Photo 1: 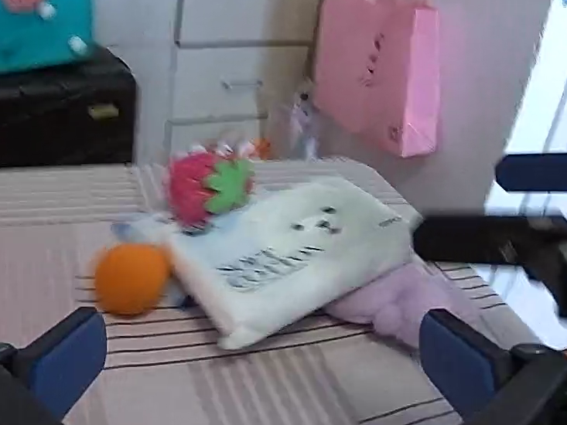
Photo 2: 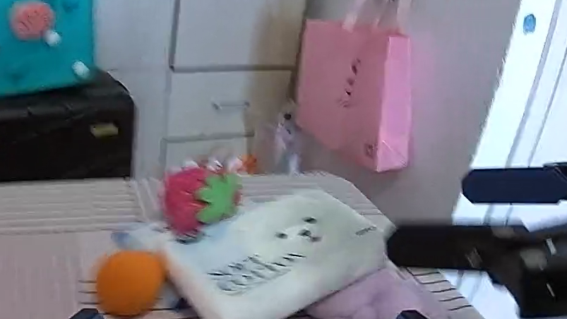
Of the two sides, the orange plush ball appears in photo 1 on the left.
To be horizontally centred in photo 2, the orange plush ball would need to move right.
